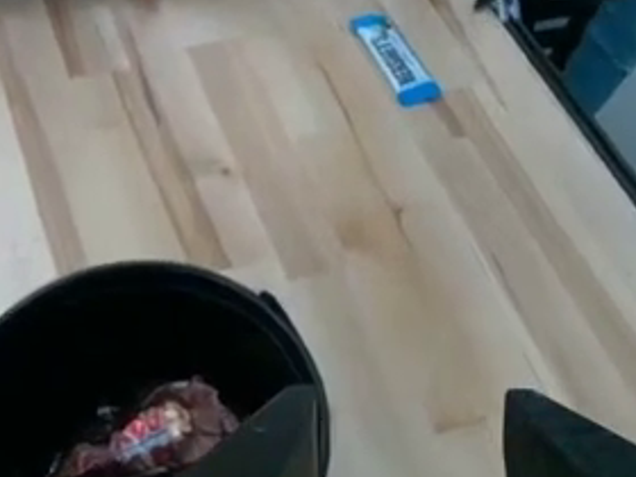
is the surface at column 87, row 166 further away than 9 inches from cam
A. Yes
B. No
=> A
What's the z-distance of the surface at column 51, row 82 from the camera?
A. 10.7 inches
B. 20.8 inches
=> B
Camera distance of the surface at column 380, row 380?
A. 17.1 inches
B. 10.2 inches
=> A
depth of the surface at column 73, row 105
A. 20.5 inches
B. 38.6 inches
=> A
Give the depth of the surface at column 346, row 375 relative to the camera.
A. 7.9 inches
B. 17.0 inches
=> B
depth from camera for the surface at column 339, row 232
A. 2.9 inches
B. 19.4 inches
C. 5.4 inches
D. 10.3 inches
=> B
How far is the surface at column 484, row 257 from me, looking through this camera?
A. 12.0 inches
B. 19.6 inches
C. 7.4 inches
=> B
From the surface at column 339, row 232, how far is the surface at column 380, row 380?
A. 8.1 inches
B. 4.2 inches
=> B
